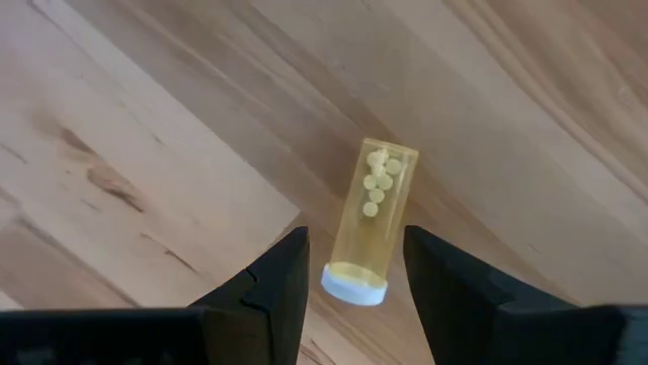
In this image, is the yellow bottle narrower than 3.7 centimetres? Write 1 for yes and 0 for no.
1
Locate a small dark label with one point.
There isn't a small dark label in this view.
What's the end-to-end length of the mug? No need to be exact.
There isn't a mug in this view.
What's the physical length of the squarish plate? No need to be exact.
I don't see a squarish plate.
